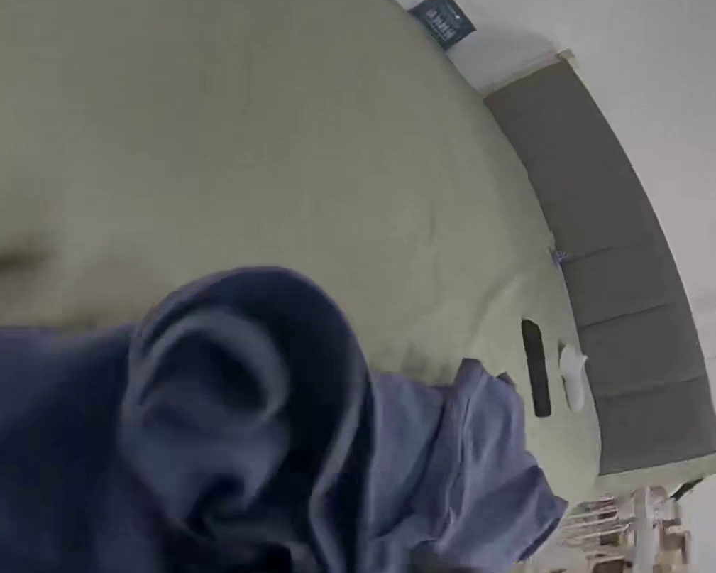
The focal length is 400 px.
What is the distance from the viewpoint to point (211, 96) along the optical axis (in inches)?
8.56

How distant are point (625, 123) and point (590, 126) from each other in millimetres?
694

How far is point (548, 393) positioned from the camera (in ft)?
1.931

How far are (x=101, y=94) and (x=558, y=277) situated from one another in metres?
0.868

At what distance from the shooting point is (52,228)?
0.122 meters

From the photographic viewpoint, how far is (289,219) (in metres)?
0.232

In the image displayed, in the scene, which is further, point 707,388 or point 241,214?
point 707,388

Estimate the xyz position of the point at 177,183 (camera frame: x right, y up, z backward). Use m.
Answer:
(-0.084, 0.052, -0.177)

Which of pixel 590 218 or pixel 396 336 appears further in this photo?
pixel 590 218

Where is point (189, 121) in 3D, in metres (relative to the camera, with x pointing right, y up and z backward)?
(-0.088, 0.093, -0.197)

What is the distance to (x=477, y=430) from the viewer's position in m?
0.234

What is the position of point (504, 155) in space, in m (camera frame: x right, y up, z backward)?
(0.338, 0.322, -0.896)

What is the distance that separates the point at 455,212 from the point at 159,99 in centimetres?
35.9

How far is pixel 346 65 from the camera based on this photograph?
399mm

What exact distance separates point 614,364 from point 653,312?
14.8cm

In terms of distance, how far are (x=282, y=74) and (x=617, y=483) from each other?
0.908m

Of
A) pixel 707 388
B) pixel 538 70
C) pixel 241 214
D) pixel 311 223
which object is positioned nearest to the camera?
pixel 241 214

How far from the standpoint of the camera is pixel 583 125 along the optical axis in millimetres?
939

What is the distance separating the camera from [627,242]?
2.615 ft

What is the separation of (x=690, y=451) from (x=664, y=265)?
40.1cm

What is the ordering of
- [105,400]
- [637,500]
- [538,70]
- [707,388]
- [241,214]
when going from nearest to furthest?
[105,400] < [241,214] < [707,388] < [637,500] < [538,70]

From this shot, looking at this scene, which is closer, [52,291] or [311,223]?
[52,291]

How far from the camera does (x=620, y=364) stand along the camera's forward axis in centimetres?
73.4
